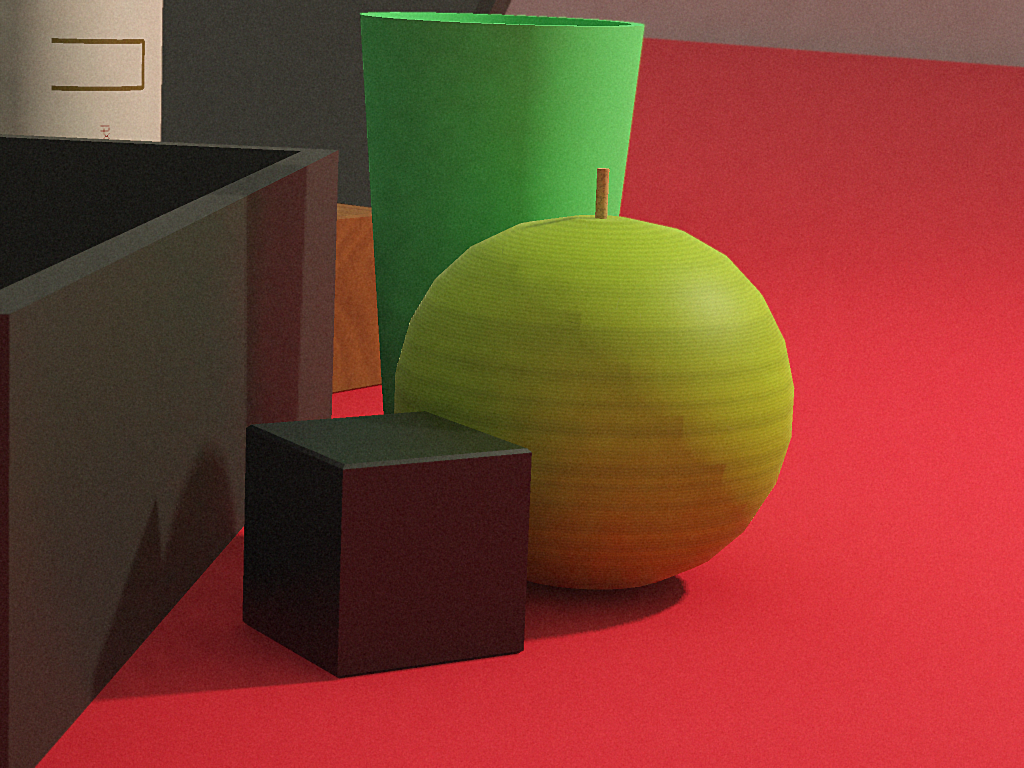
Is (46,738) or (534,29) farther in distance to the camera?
(534,29)

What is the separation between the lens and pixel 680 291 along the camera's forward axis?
1.583 ft

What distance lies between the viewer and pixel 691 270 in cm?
48.8

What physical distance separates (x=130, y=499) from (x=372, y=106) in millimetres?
148

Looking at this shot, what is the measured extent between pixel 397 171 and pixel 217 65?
1.934 feet

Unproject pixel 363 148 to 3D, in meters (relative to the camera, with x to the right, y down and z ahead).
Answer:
(-0.063, -0.099, 1.037)

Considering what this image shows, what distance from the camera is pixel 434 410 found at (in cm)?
48.7

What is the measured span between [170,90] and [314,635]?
2.378 ft

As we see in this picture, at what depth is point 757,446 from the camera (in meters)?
0.488

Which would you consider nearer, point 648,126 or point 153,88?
point 153,88

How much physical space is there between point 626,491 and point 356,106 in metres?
0.599

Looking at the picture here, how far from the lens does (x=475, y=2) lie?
3.392ft

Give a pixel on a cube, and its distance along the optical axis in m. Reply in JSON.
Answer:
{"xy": [385, 541], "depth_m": 0.443}

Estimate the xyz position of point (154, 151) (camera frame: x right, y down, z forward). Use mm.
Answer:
(-95, -62, 654)

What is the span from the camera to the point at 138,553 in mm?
454

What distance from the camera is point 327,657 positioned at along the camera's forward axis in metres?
0.446

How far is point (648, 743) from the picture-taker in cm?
41.5

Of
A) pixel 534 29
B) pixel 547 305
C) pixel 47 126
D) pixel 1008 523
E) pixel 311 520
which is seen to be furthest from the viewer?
pixel 47 126
